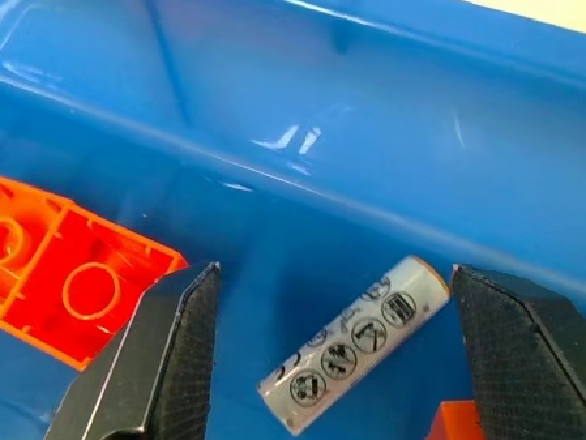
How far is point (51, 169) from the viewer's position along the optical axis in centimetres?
15.5

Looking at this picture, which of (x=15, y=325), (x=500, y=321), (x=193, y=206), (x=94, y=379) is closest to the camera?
(x=94, y=379)

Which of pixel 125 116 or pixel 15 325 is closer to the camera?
pixel 15 325

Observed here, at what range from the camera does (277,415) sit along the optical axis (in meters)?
0.122

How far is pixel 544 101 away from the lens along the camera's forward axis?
87 mm

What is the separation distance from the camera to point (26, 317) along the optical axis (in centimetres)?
12.0

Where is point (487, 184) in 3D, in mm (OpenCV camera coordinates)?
(42, -8, 115)

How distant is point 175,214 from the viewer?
0.483ft

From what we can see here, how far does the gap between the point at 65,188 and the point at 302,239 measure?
73mm

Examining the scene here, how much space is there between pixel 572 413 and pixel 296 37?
0.073 m

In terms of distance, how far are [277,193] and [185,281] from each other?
6.7 cm

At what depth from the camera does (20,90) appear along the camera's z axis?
0.549 ft

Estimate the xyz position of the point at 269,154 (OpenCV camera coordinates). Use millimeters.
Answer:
(-7, -18, 144)

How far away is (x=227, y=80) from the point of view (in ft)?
0.396

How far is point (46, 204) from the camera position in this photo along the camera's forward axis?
0.132m

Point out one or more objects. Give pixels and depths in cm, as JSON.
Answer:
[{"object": "batteries", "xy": [354, 342], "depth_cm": 12.6}]

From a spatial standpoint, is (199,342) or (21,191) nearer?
(199,342)

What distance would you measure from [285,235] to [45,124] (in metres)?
0.087
